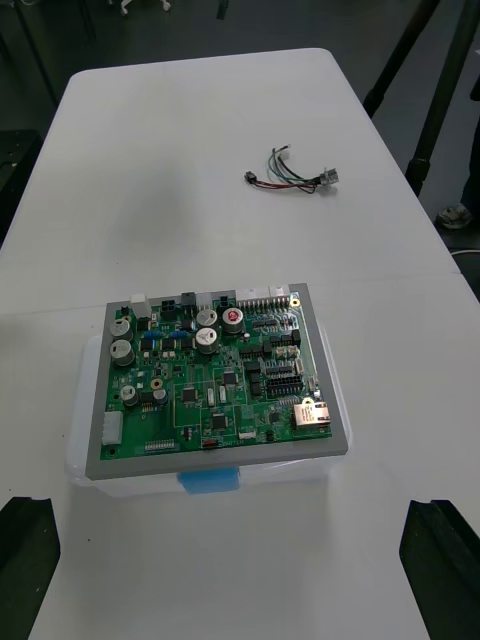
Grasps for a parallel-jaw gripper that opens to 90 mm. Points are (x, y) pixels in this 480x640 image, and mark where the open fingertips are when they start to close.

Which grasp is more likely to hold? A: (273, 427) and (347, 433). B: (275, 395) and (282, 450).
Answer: A

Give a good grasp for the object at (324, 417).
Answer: [[305, 394], [314, 445]]

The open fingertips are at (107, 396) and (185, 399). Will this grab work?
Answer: Yes

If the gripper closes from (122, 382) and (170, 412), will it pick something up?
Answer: Yes

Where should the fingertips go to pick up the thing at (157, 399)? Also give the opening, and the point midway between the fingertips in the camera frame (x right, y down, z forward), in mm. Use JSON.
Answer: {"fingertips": [[114, 388], [176, 411]], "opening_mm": 56, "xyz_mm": [-71, 62, 311]}

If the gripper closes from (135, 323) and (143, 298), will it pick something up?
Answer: Yes

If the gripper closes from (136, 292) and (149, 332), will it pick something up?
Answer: Yes

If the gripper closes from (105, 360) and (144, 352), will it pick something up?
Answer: Yes

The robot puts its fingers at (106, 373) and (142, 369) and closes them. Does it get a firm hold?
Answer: No

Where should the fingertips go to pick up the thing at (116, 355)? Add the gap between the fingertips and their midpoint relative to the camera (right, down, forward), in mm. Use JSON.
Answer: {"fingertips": [[107, 358], [142, 354]], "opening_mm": 30, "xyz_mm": [-93, 30, 334]}

